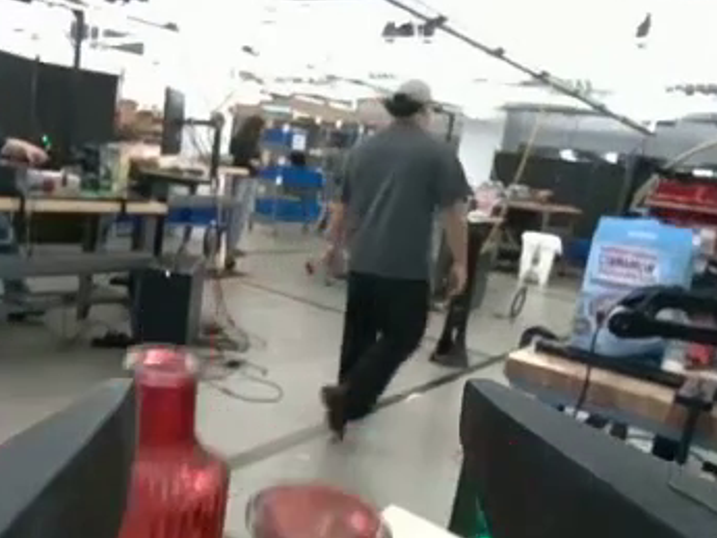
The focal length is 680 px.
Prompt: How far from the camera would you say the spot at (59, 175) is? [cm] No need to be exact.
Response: ~319 cm

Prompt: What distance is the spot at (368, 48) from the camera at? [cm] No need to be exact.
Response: ~567 cm

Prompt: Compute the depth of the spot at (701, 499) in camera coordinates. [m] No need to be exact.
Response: ~0.07 m

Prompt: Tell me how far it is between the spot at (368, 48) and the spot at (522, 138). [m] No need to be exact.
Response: ~1.47 m

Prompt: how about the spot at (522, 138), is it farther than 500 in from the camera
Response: no

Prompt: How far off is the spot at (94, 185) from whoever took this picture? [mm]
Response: ~3313 mm

